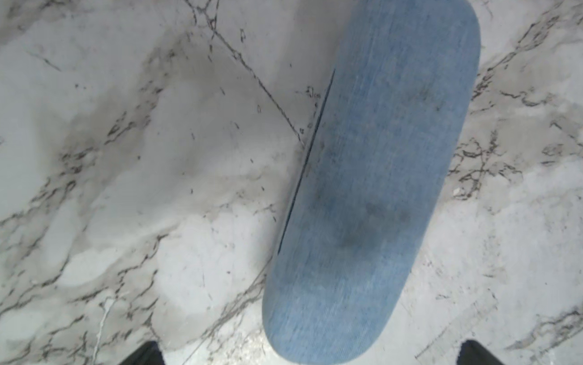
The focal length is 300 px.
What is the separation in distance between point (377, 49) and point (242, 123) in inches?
2.61

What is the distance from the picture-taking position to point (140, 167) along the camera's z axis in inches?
5.49

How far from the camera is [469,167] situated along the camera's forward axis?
6.17 inches

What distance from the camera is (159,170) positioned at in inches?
5.52

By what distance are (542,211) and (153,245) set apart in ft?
0.70

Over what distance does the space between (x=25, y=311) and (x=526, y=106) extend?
0.865 ft

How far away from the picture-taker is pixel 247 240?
0.485ft

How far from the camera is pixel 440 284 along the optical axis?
162 millimetres

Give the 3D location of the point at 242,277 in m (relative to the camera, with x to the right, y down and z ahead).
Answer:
(-0.024, 0.044, 0.149)

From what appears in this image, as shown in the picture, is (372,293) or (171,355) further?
(171,355)

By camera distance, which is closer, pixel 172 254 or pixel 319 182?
pixel 319 182

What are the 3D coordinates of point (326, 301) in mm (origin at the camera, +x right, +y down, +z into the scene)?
(14, 44, 118)

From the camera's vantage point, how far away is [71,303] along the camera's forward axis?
14.2 centimetres

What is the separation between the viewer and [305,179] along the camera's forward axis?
11.5 centimetres

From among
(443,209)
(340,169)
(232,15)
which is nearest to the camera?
(340,169)

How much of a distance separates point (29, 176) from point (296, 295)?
121 mm

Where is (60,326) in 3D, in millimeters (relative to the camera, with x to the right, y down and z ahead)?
(-104, 61, 143)

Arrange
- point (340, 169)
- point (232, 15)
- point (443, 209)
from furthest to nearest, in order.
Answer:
point (443, 209) → point (232, 15) → point (340, 169)

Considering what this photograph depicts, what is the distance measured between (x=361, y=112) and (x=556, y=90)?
0.437 ft

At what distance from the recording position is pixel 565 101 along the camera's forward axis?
15.9cm

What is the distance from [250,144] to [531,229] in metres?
0.17

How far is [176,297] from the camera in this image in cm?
14.7

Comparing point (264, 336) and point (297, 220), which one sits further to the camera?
point (264, 336)
